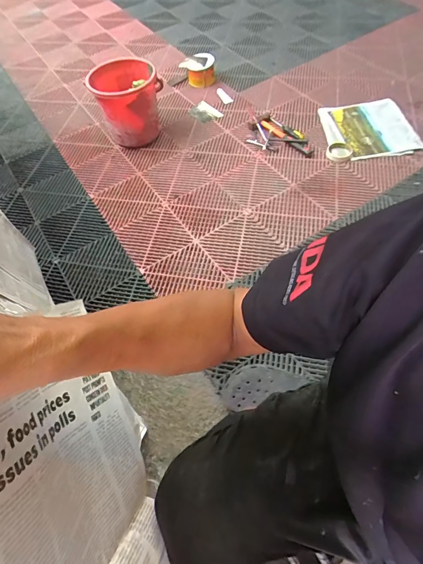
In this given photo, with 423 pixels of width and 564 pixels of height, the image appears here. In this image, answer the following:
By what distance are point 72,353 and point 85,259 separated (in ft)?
2.854

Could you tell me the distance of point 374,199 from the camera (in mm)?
1108

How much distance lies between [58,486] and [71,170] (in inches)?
48.11

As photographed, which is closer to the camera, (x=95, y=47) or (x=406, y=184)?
(x=406, y=184)

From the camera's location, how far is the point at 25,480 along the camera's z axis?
0.259 meters

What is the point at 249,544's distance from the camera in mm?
349

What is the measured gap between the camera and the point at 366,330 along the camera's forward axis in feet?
0.819

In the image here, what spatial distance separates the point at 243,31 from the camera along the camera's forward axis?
6.392 feet

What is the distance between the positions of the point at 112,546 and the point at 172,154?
1.203 meters

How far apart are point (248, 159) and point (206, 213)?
0.304 meters

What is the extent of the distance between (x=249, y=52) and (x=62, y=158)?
116.8cm

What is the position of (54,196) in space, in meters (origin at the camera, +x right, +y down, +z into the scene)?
(-0.571, -0.311, 1.197)

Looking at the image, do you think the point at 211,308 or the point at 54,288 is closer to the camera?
the point at 211,308

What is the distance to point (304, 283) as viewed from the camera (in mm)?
285

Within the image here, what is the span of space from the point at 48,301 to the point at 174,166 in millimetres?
689

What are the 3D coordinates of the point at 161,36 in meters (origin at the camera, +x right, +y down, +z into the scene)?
(-0.268, -1.330, 1.779)

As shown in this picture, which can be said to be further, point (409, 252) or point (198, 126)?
point (198, 126)

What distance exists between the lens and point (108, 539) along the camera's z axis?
1.141 ft

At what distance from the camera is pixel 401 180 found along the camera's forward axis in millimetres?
1144

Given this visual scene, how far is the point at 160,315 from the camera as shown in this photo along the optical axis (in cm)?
29.9

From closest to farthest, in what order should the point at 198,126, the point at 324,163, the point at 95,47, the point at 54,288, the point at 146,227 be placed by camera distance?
the point at 54,288 → the point at 146,227 → the point at 324,163 → the point at 198,126 → the point at 95,47

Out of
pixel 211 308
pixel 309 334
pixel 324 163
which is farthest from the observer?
pixel 324 163

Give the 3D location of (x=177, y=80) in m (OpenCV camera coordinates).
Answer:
(-0.164, -0.976, 1.593)
